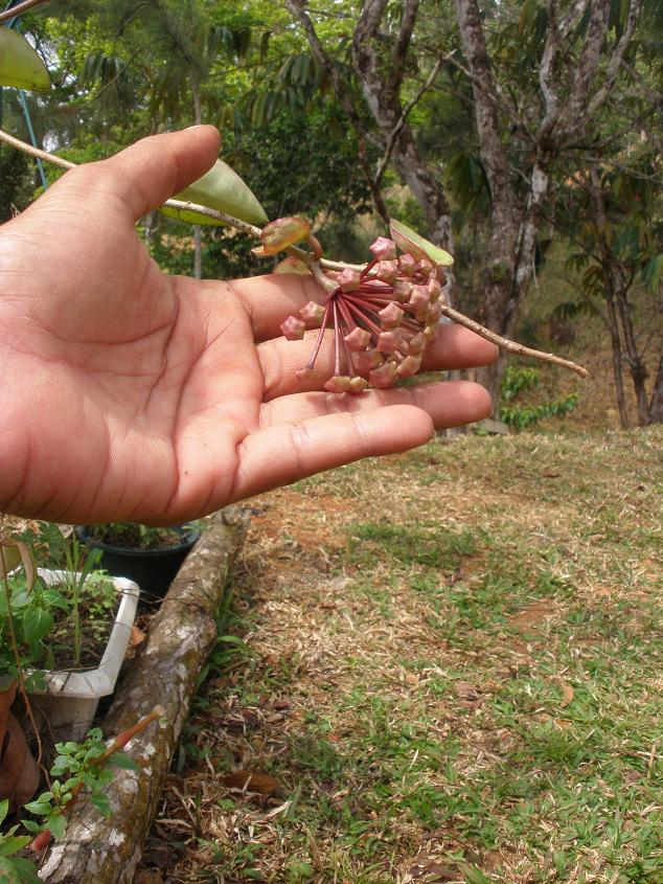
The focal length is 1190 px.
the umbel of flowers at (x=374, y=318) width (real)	6.7 cm
